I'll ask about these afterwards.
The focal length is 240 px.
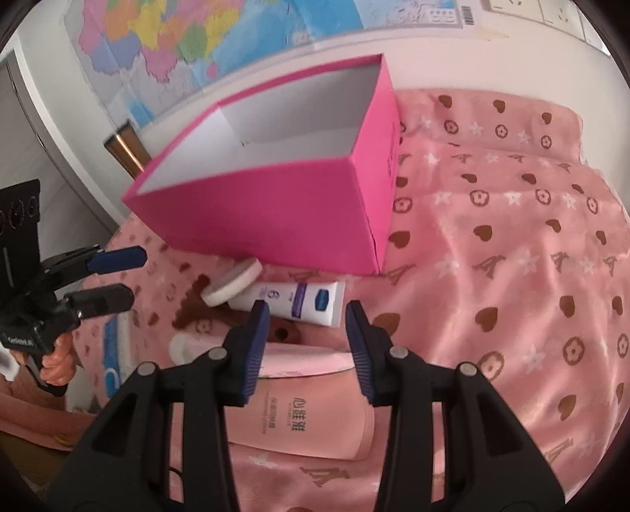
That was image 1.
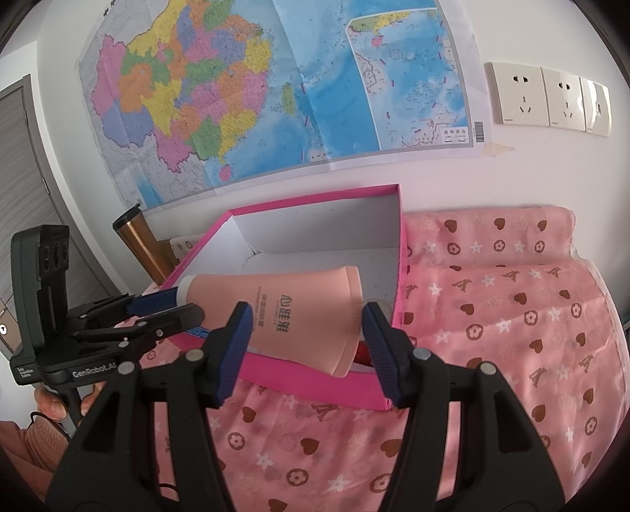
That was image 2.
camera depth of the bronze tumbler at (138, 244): 18 in
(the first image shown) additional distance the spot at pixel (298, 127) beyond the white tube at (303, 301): 7 in
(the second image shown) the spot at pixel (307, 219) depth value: 15 in
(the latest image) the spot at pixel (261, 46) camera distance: 10 in
